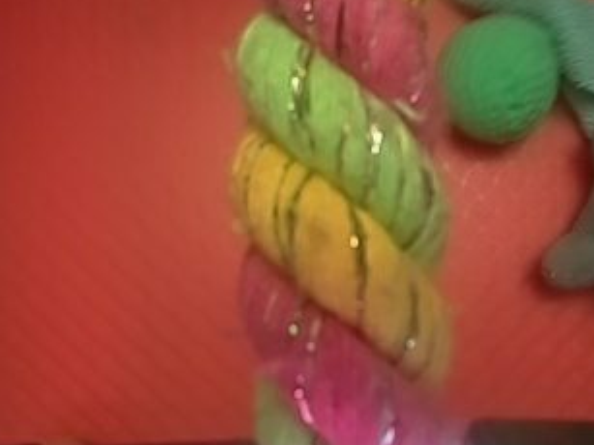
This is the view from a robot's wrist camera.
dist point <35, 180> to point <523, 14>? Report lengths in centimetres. 18.4
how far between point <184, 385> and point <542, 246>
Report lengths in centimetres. 14.0
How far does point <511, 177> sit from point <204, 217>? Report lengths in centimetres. 11.3
